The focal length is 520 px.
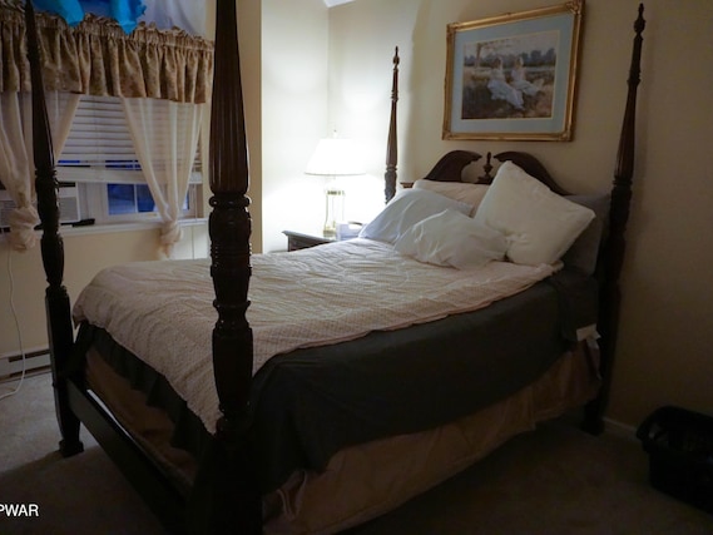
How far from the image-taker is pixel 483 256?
2.47 metres

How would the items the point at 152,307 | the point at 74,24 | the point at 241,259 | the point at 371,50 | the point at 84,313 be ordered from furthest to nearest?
1. the point at 371,50
2. the point at 74,24
3. the point at 84,313
4. the point at 152,307
5. the point at 241,259

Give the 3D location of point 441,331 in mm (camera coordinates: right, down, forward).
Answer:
(288, 216, 1761)

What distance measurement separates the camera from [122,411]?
1.95 metres

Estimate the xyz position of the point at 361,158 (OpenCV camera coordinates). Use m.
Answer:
(0.04, -0.79, 3.77)

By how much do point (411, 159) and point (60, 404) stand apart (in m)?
2.46

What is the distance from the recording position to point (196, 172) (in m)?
3.77

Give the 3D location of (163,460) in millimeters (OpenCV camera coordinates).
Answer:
(-633, 632, 1685)

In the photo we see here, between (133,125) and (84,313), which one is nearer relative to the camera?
(84,313)

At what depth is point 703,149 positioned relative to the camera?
2.26 m

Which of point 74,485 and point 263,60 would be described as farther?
point 263,60

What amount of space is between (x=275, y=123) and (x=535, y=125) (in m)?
1.83

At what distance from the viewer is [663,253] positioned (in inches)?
95.5

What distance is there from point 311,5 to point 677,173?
2724 mm

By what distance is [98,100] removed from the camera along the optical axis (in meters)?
3.22

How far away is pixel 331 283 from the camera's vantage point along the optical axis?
216 centimetres

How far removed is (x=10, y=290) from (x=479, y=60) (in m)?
3.03

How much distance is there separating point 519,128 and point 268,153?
177 cm

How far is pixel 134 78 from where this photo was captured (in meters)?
3.17

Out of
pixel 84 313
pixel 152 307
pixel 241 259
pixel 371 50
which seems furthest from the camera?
pixel 371 50

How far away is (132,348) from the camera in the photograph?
1.77 metres

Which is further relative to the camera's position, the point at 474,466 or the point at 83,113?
the point at 83,113

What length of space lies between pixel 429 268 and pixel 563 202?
704mm
